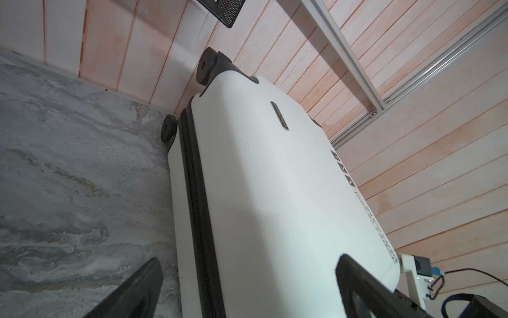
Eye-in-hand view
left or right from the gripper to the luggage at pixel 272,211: Right.
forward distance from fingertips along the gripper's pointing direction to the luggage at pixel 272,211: 66 millimeters.
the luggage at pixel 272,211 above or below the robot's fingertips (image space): Above.
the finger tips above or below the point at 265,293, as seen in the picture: Above.
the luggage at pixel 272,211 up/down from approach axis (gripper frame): 21 millimeters down.
